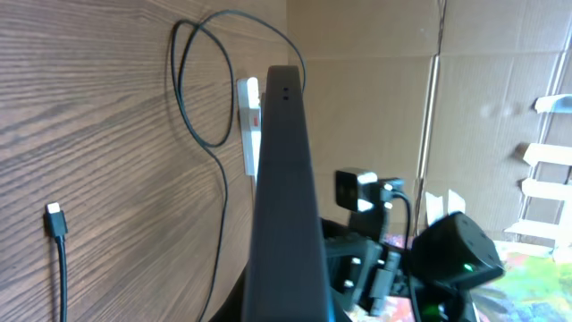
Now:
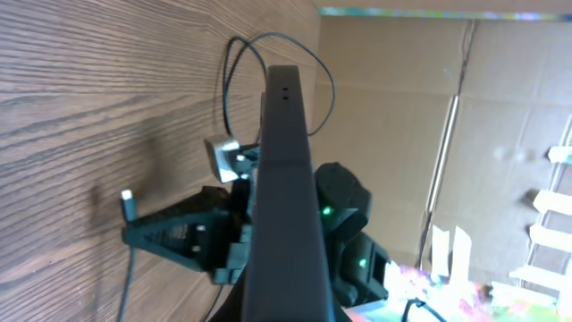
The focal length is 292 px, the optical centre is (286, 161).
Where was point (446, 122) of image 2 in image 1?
[428, 84]
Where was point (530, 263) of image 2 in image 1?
[524, 217]
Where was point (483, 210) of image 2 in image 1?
[475, 171]
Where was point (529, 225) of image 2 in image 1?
[521, 180]
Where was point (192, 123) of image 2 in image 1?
[142, 126]
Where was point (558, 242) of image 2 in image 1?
[550, 193]
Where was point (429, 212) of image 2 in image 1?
[420, 179]
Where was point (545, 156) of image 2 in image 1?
[532, 108]
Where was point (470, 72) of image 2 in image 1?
[448, 29]
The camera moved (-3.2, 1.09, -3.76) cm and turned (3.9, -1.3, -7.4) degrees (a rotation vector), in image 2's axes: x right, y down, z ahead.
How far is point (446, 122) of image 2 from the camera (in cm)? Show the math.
Match in image 1: (428, 84)
Lens distortion: small
With the camera's turn undone = (428, 84) rotated by (-3.9, 1.3, 7.4) degrees = (442, 123)
Shift in x = 442 - 446 = -4 px, too small to triangulate
Depth by eye ≈ 90.2 cm
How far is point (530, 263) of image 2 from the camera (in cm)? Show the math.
Match in image 1: (524, 217)
Lens distortion: small
With the camera's turn undone = (524, 217) rotated by (-3.9, 1.3, 7.4) degrees = (529, 271)
Shift in y = 271 - 263 = 8 px, too small to triangulate
Depth by eye ≈ 90.3 cm
